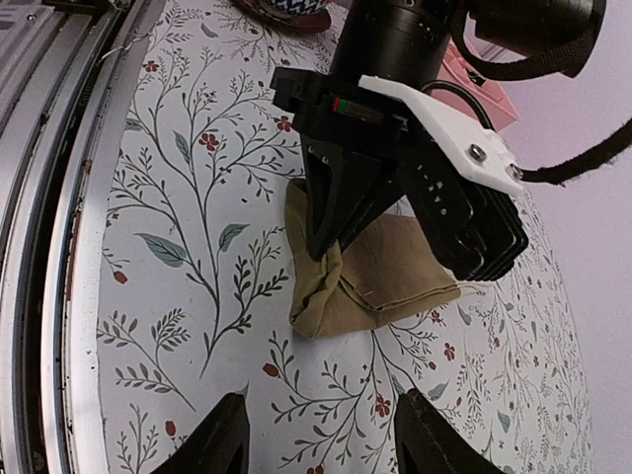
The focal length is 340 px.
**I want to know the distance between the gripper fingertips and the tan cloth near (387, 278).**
6.8 inches

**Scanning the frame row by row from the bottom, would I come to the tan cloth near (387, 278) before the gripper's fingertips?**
no

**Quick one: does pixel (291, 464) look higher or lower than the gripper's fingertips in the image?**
lower

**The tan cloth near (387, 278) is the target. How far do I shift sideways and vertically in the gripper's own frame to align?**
right 2.1 inches and down 2.1 inches

